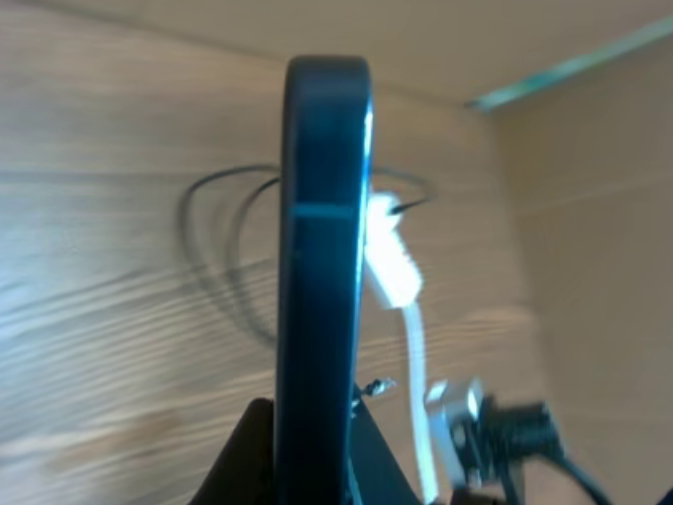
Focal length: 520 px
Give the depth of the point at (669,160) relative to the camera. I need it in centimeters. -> It's roughly 86.6 centimeters from the lens.
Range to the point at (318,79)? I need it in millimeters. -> 60 millimeters.
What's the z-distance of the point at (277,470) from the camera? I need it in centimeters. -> 7.0 centimeters.
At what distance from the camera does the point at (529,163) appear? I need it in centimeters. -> I'd estimate 100.4 centimeters.
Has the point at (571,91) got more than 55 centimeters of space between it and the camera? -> Yes
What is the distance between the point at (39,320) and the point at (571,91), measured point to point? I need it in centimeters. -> Best guess: 91.8 centimeters.
